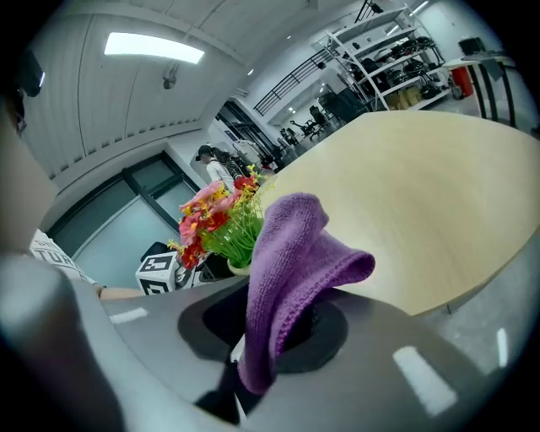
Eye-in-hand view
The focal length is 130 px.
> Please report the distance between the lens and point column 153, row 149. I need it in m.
about 1.92 m
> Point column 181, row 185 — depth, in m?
about 2.46 m
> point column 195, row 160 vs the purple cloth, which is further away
point column 195, row 160
